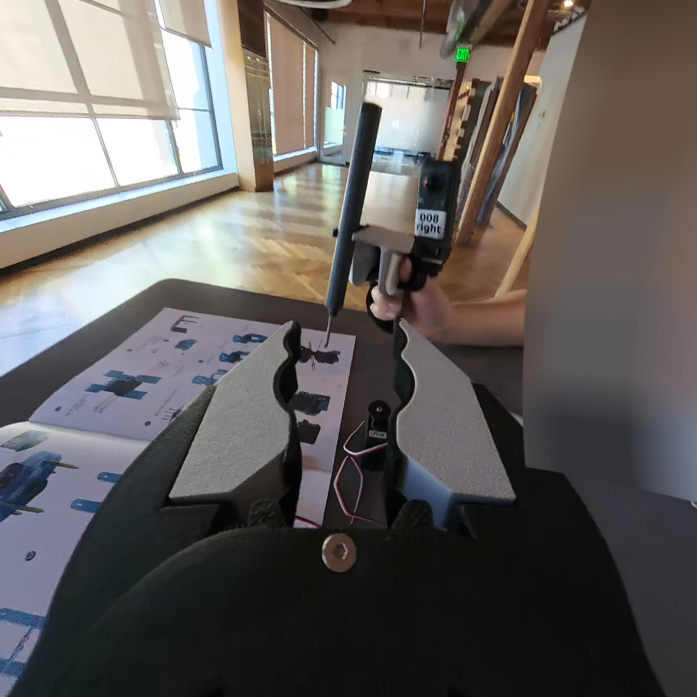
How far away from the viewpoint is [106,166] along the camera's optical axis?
3.372 metres

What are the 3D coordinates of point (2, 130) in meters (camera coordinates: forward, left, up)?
(2.471, 2.922, 1.842)

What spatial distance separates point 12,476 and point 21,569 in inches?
2.82

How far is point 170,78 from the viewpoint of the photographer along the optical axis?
12.811 ft

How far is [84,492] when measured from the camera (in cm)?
21.6

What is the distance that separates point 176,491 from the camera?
0.063 meters

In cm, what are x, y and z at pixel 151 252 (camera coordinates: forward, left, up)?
(307.9, 207.0, 101.5)

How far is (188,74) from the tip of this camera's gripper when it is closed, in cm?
622.8

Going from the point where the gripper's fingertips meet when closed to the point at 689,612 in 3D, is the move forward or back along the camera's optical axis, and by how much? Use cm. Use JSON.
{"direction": "forward", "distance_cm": 5.0}

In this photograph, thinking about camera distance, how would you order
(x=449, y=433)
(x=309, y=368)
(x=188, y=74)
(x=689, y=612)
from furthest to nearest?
(x=188, y=74) → (x=309, y=368) → (x=689, y=612) → (x=449, y=433)

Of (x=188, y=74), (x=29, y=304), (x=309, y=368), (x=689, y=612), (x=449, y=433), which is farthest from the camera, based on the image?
(x=188, y=74)

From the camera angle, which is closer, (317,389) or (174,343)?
(317,389)

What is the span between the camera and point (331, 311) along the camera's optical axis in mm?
257

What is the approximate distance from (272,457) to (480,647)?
5.0 centimetres

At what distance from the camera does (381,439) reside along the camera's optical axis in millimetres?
247

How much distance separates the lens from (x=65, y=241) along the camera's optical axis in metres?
2.829

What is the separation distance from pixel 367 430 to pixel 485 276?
364.5 cm

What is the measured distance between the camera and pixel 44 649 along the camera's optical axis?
0.043 m

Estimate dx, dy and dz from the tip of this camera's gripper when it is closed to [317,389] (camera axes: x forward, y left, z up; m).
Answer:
(0.182, 0.035, -0.061)

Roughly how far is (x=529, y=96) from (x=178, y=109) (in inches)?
199.90

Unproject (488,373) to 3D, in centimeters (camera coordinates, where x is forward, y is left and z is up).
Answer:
(38.9, -18.7, -3.3)

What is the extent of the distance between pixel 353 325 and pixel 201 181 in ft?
17.538

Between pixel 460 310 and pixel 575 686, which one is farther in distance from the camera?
pixel 460 310

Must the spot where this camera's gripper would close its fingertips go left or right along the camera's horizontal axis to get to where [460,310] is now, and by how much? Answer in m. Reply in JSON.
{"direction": "right", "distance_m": 0.147}

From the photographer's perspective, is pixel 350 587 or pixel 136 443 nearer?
pixel 350 587

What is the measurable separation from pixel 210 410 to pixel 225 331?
34.8 cm

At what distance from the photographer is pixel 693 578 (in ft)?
0.720
